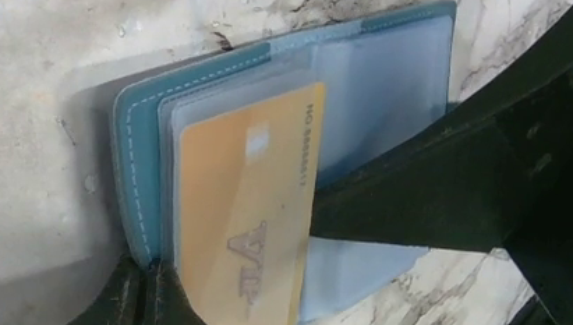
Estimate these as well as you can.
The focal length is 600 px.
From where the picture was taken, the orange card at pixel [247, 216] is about 162 mm away.
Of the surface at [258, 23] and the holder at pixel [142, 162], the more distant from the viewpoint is the surface at [258, 23].
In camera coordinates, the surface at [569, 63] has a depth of 178 mm.
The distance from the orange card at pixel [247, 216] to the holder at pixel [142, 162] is 38 mm.
